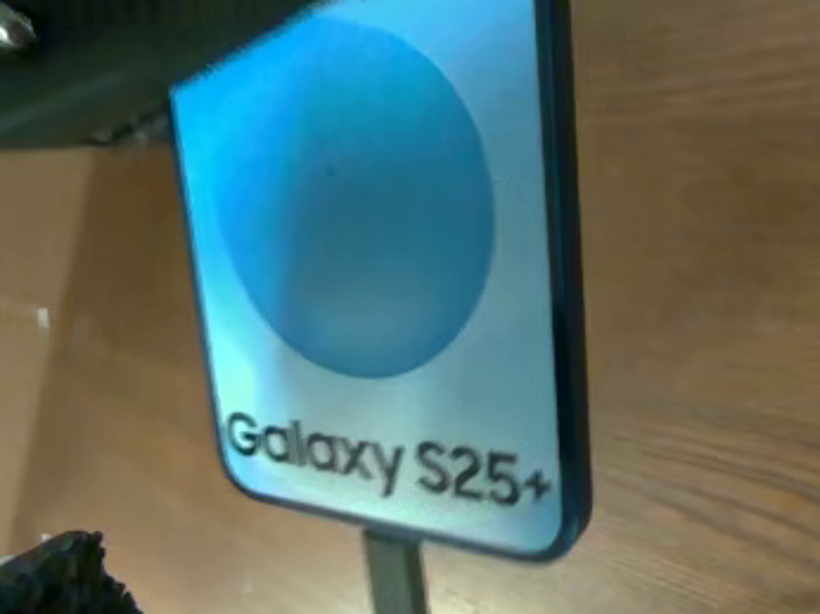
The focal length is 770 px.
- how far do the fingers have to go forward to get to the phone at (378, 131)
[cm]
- In the pointing direction, the distance still to close between the jaws and the phone at (378, 131) is 4.2 cm.
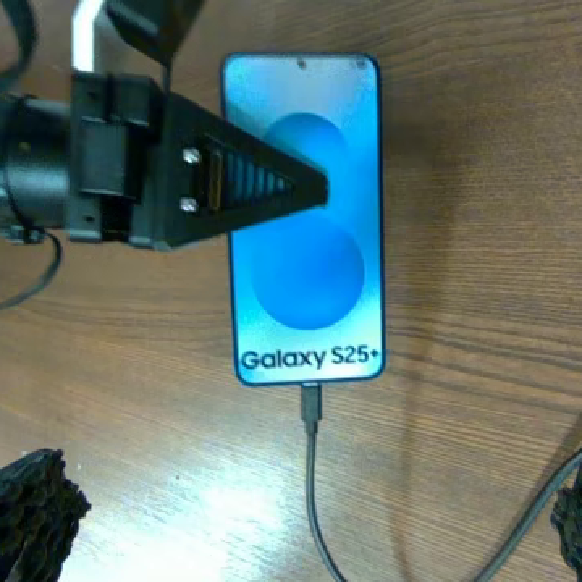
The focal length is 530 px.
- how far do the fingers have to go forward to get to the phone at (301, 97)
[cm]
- In the pointing direction, the distance still to close between the jaws and the phone at (301, 97) is 18.2 cm.
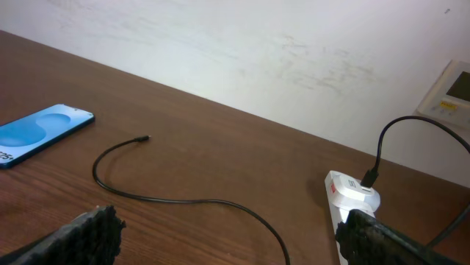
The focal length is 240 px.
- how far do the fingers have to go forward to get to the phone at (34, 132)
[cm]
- In the pointing direction, the distance still to close between the jaws and the phone at (34, 132) is 23.8 cm.
